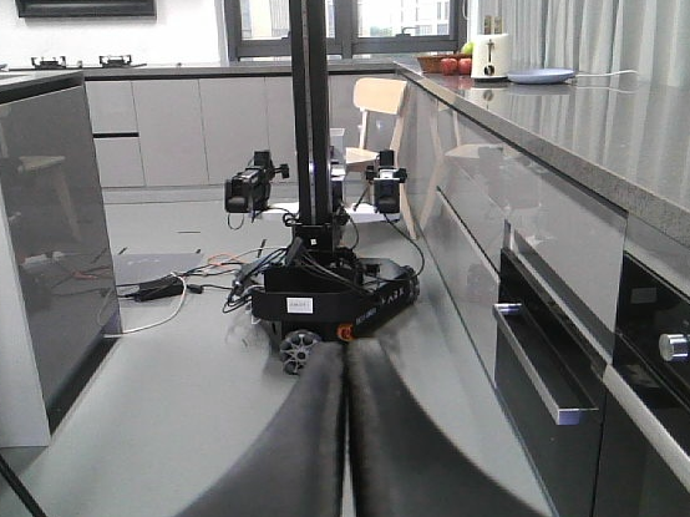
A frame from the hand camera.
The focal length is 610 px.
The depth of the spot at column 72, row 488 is 150.6 centimetres.
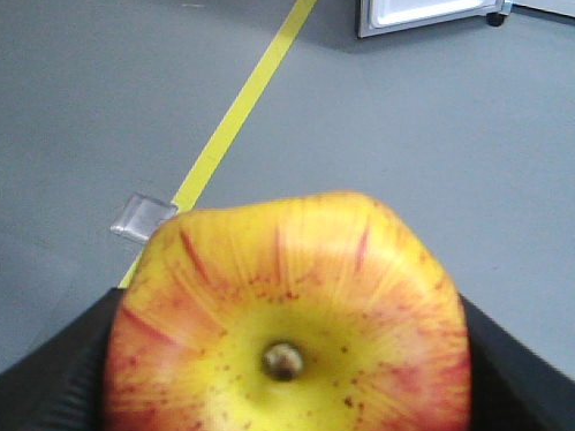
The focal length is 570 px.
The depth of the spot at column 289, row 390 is 10.2 centimetres.
